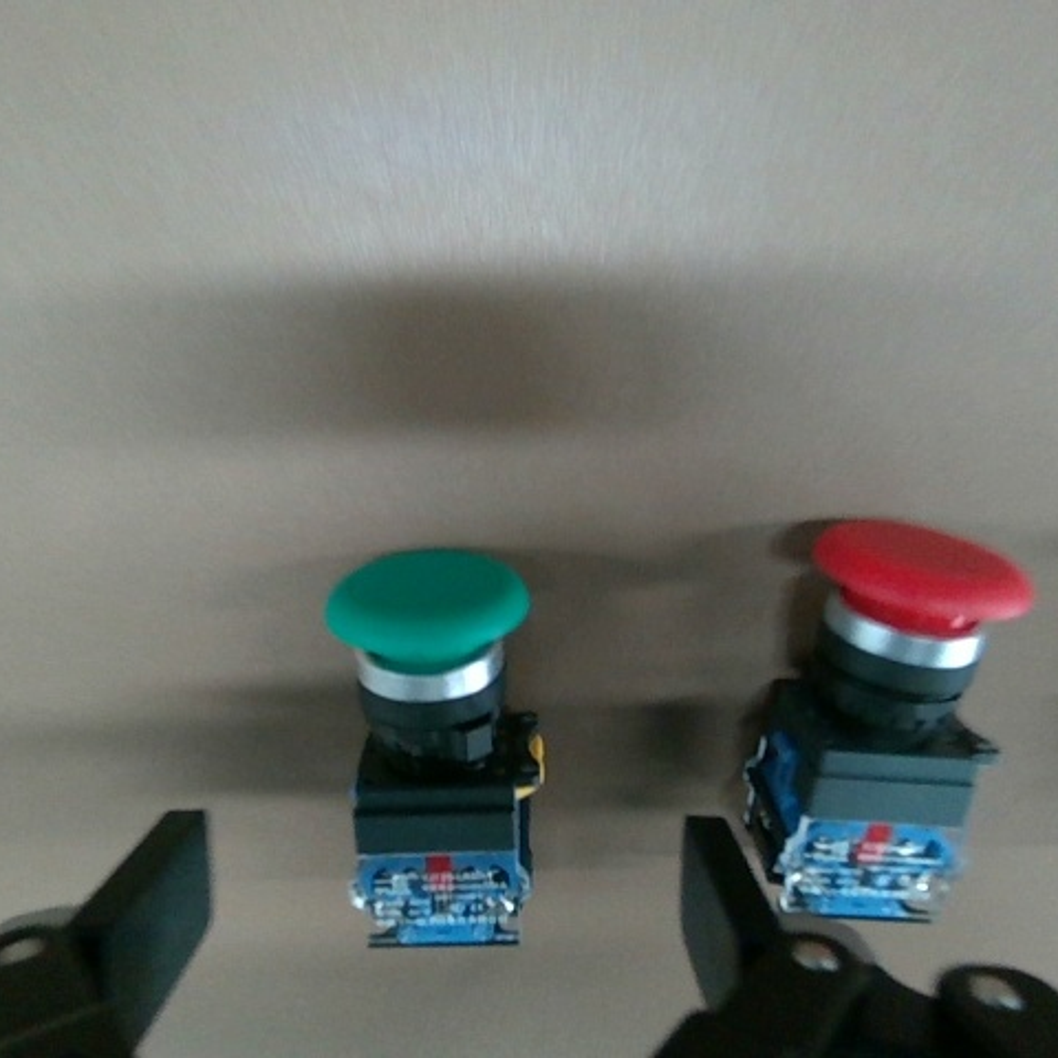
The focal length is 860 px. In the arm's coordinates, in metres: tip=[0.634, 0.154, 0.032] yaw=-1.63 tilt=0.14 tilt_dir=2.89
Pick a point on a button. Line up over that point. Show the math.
Button: at (430, 662)
Spot straight below the gripper: (456, 828)
Gap right in the picture ≈ -0.004 m
Gap up in the picture ≈ 0.036 m
Picture right, in the arm's axes = (cos(yaw), sin(yaw)) = (cos(-1.63), sin(-1.63)) = (-0.059, -0.998)
Picture up, in the arm's axes = (-sin(yaw), cos(yaw)) = (0.998, -0.059)
Move = gap right × picture right + gap up × picture up = -0.004 × (-0.059, -0.998) + 0.036 × (0.998, -0.059) = (0.036, 0.002) m
Goal = tip + move = (0.634, 0.154) + (0.036, 0.002) = (0.670, 0.156) m
Distance to move = √(0.036² + 0.002²) = 0.036 m
Lined up before the move (within 0.02 m)? 0.036 ≥ 0.02, so no
